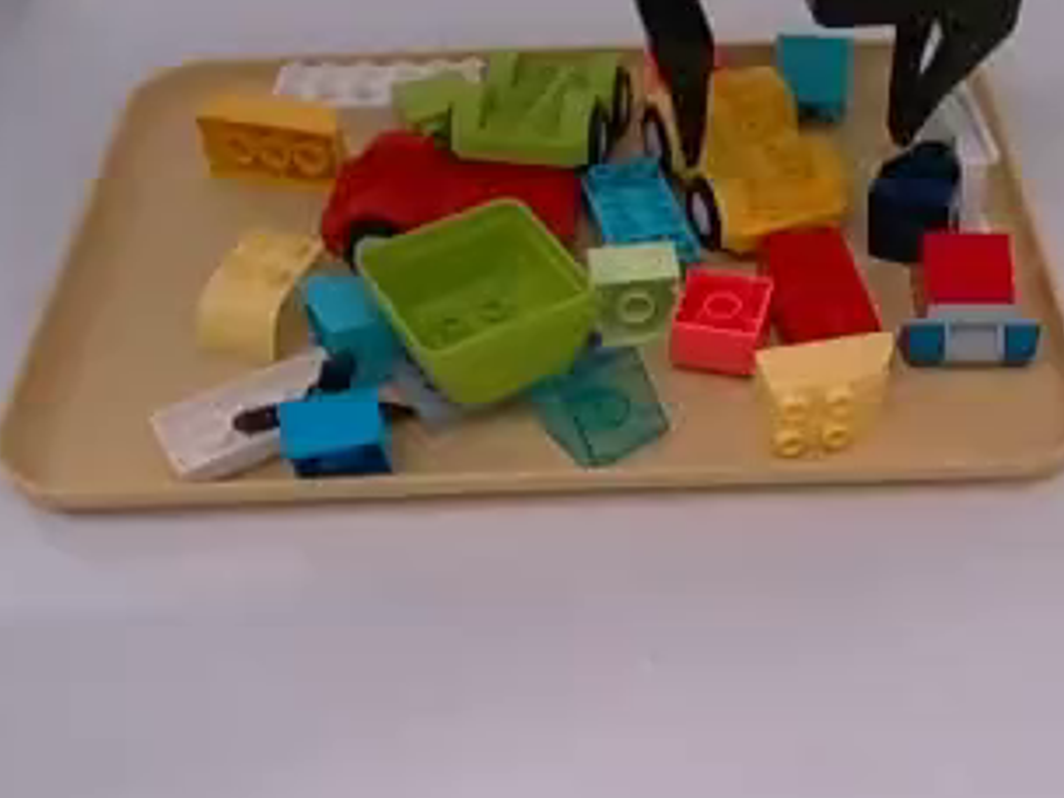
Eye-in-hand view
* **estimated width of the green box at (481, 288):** 64 mm
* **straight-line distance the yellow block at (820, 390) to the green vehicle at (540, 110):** 185 mm
